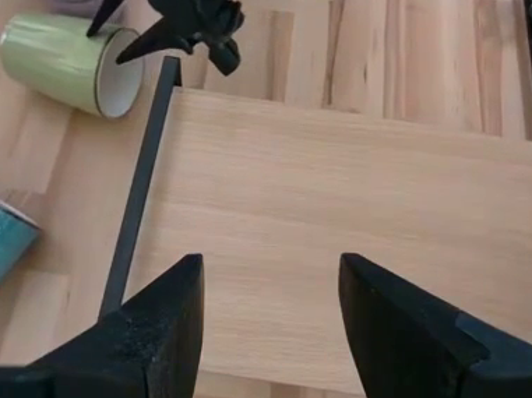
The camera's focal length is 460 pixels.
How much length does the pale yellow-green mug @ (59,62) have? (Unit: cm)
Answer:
14.2 cm
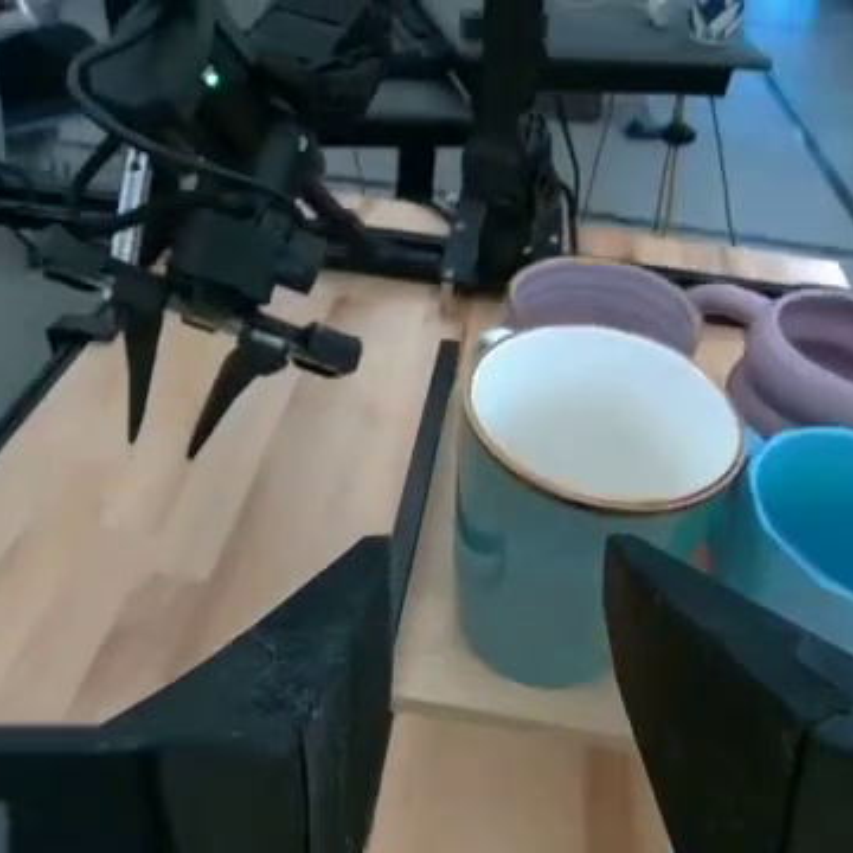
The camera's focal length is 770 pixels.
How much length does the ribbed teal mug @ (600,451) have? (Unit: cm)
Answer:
13.5 cm
